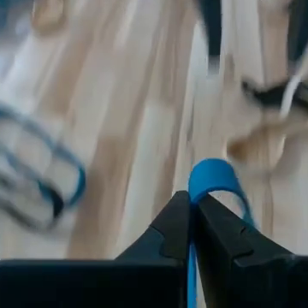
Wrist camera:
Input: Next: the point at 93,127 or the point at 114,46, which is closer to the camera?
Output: the point at 93,127
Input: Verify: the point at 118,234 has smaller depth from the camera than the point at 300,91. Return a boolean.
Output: true
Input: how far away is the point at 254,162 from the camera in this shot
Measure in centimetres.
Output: about 28.1 cm
